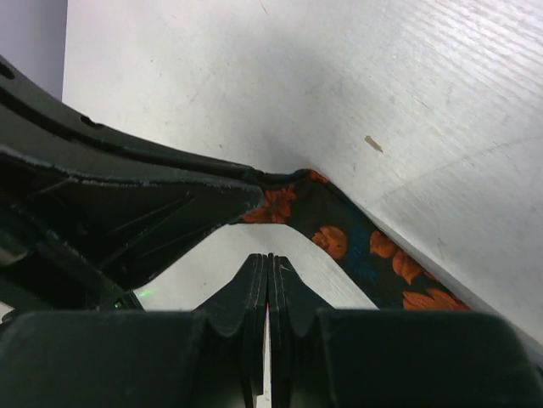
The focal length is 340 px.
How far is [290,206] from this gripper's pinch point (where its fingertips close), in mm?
64

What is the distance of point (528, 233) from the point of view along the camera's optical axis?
0.466ft

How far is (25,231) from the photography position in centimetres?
11.0

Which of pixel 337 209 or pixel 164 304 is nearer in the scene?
pixel 337 209

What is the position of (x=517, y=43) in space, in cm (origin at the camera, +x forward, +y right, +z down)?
(13.1, 9.8, -6.3)

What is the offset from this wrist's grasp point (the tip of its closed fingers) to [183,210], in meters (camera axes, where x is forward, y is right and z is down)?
(0.000, -0.036, -0.015)

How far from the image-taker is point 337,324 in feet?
0.103

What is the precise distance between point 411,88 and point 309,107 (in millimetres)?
60

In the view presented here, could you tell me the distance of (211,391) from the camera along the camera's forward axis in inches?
1.30

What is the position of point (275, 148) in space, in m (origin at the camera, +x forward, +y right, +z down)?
(0.225, 0.004, -0.037)

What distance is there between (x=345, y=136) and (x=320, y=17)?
67 millimetres

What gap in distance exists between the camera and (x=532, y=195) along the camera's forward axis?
13.8cm

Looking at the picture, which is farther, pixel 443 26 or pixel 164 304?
pixel 164 304

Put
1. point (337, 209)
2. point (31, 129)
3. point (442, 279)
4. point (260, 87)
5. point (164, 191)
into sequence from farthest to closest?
point (260, 87)
point (337, 209)
point (442, 279)
point (164, 191)
point (31, 129)

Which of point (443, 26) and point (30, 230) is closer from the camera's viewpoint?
point (30, 230)

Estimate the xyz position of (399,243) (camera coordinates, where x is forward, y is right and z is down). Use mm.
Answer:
(182, 71, 22)

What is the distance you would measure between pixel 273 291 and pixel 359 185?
113 millimetres

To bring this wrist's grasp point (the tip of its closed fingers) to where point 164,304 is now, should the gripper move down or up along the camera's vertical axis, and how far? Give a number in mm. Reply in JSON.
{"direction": "down", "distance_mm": 99}

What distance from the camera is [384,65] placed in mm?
166

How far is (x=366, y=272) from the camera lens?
0.617 ft

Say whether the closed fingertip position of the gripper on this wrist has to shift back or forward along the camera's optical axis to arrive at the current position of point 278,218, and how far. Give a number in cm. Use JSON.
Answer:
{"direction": "forward", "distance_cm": 6.9}

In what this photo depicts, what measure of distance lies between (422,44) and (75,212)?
167 millimetres

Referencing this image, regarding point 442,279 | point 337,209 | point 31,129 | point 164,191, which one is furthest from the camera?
point 337,209

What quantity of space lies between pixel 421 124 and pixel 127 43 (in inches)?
11.17

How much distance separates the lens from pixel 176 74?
0.277m

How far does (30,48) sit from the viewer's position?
0.424 m

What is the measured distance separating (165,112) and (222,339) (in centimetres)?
29.1
